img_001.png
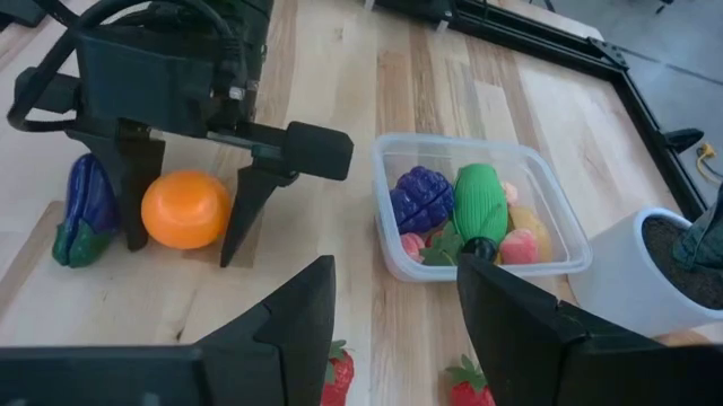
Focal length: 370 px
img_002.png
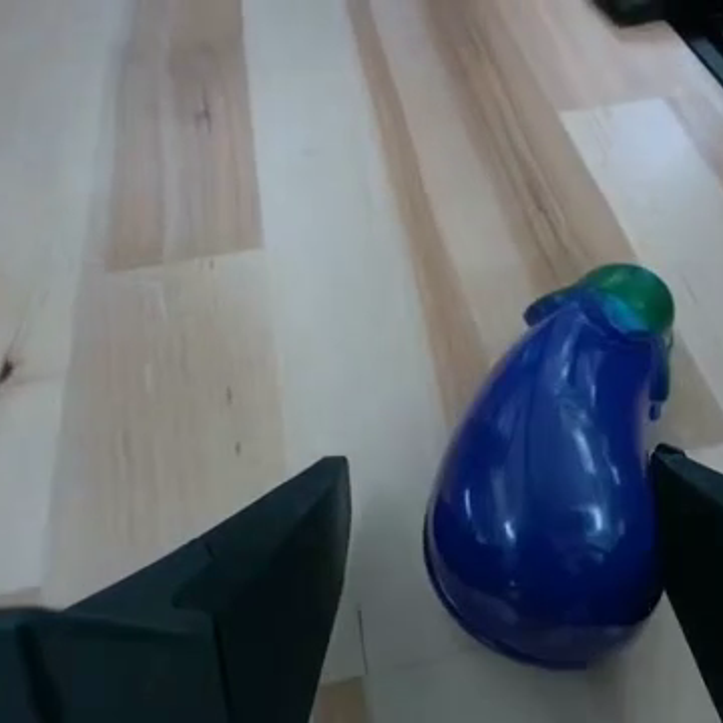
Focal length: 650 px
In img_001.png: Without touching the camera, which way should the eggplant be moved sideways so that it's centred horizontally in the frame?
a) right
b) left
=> a
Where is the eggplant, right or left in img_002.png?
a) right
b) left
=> a
